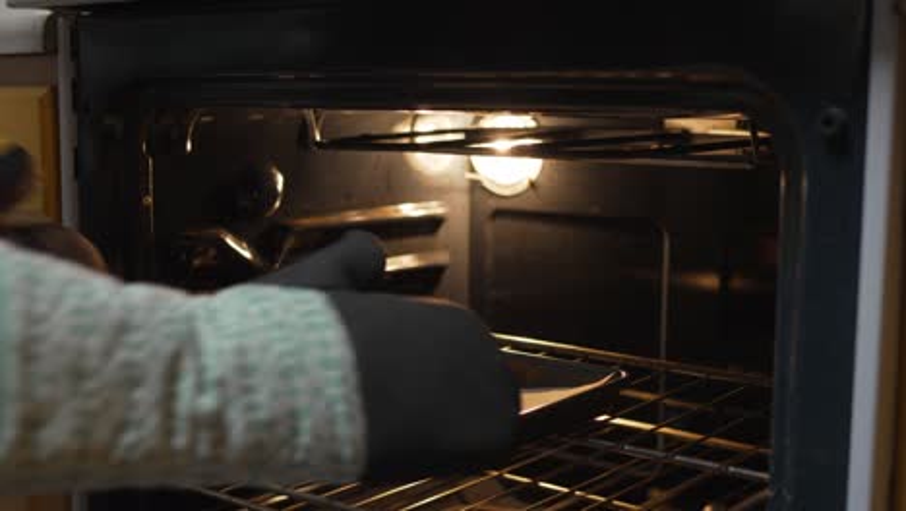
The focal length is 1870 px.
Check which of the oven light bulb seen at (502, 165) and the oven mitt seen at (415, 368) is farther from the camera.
the oven light bulb
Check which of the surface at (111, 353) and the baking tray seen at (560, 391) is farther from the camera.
the baking tray seen at (560, 391)
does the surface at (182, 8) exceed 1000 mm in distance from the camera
yes
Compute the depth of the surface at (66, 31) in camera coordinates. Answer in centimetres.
180.0 cm
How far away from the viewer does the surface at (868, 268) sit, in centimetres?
135.1 cm
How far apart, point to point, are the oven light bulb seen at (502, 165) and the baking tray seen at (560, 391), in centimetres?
52.3 cm
